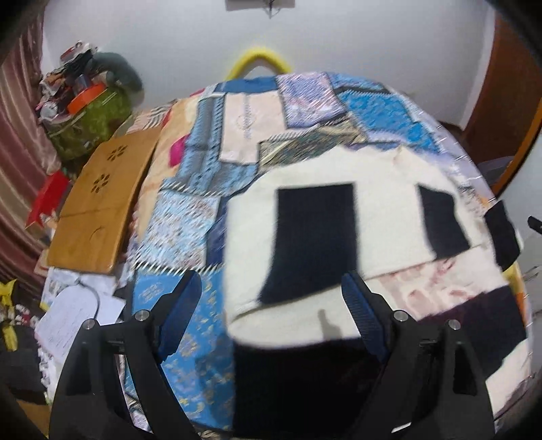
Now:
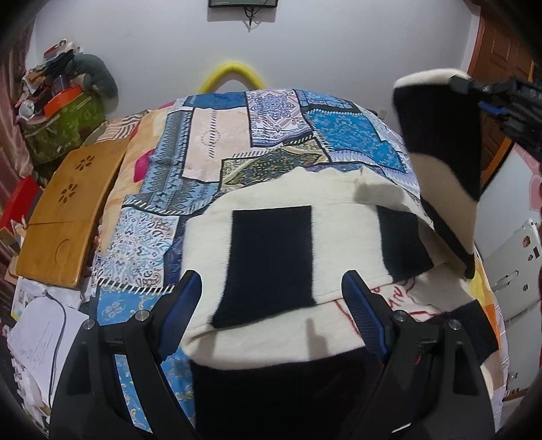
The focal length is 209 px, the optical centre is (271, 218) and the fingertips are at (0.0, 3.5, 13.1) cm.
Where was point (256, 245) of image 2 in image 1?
[302, 221]
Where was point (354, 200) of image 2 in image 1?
[395, 178]
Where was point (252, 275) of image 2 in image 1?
[299, 251]
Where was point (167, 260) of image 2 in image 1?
[209, 240]
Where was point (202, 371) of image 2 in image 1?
[245, 350]
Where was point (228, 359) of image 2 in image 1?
[270, 338]
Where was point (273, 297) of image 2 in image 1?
[320, 273]
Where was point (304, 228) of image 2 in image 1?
[348, 205]
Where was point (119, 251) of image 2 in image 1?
[157, 233]
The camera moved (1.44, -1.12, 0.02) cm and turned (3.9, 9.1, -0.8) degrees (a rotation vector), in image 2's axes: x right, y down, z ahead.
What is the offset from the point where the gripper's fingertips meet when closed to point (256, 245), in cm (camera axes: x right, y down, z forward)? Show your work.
In image 1: (302, 221)
Lens distortion: too large to triangulate
Depth ~ 24.9 cm
Right of the camera = (x - centre x) * depth / focal length = (256 - 271) * 24.9 / 209 = -1.8 cm
Down from the camera = (y - centre y) * depth / focal length = (245 - 218) * 24.9 / 209 = 3.2 cm
From the fingertips = (right, down, depth) - fingertips = (-1.8, 3.2, 24.9) - (0.0, 3.5, 13.1) = (-1.8, -0.3, 11.8) cm
Would closing now pinch that exact spot? no
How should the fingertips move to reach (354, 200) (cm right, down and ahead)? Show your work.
In image 1: (395, 178)
Lens distortion: too large to triangulate
Depth ~ 29.8 cm
Right of the camera ~ 12.6 cm
Down from the camera ~ -2.6 cm
From the fingertips = (right, down, depth) - fingertips = (12.6, -2.6, 29.8) - (0.0, 3.5, 13.1) = (12.6, -6.1, 16.7) cm
Would closing now pinch that exact spot? no
